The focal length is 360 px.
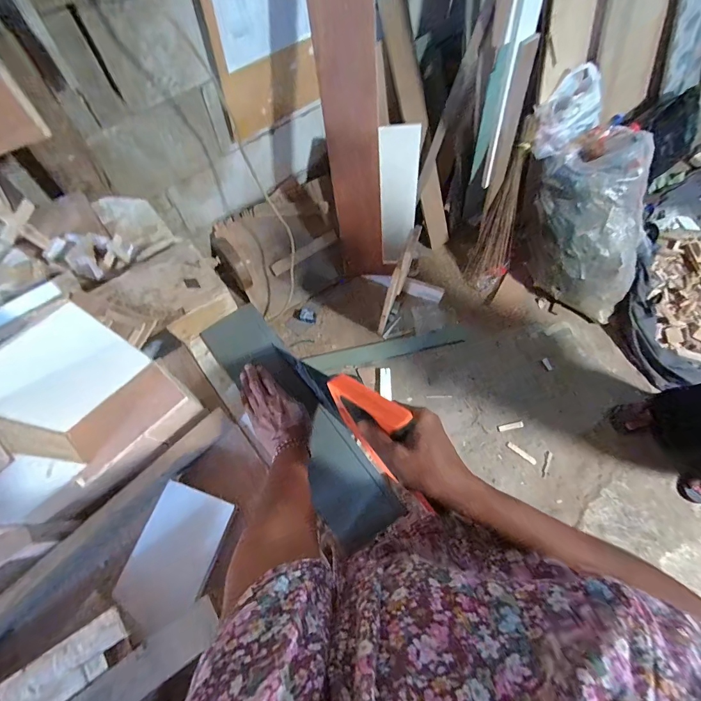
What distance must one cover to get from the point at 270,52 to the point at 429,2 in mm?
752

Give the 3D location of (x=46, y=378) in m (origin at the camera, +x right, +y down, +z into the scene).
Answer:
(-0.292, 0.027, 0.348)

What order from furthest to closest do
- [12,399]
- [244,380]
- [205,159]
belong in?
[205,159]
[244,380]
[12,399]

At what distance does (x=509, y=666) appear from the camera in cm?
19.2

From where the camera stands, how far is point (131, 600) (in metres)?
0.396

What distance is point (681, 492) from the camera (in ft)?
3.963

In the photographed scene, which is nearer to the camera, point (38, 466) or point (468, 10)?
point (38, 466)

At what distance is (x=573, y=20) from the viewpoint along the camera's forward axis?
124.5 cm

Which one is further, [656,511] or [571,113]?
[571,113]

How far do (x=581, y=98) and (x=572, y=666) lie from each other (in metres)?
1.729

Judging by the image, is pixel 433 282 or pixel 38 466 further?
pixel 433 282

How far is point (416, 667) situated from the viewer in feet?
0.602

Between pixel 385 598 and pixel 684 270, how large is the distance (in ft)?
6.491

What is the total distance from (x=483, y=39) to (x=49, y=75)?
1.264 m

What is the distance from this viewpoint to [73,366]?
36.0 centimetres

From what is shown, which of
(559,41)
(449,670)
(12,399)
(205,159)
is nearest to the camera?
(449,670)

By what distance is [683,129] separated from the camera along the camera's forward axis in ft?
5.395

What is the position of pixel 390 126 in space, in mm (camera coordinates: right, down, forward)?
(140, -787, 1275)

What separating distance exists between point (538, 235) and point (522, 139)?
34.5 centimetres

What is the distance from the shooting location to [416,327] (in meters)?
1.442

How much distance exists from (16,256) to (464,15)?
1613 mm

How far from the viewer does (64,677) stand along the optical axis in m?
0.371

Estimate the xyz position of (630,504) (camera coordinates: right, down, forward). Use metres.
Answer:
(0.922, 0.508, 1.194)
